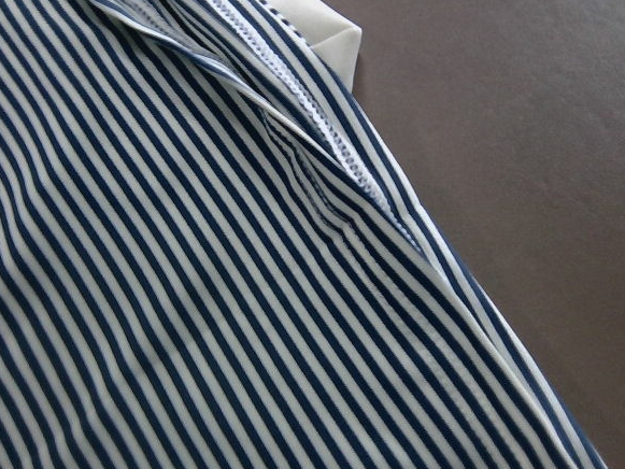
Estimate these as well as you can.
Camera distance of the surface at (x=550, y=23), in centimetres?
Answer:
20.6 centimetres
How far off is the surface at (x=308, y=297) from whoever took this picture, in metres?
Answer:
0.168 metres
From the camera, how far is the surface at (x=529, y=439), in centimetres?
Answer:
15.1 centimetres
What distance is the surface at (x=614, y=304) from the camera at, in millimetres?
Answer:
174 millimetres
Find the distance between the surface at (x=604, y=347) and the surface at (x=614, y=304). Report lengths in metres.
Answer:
0.016 metres
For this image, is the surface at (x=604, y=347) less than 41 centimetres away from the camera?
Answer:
yes
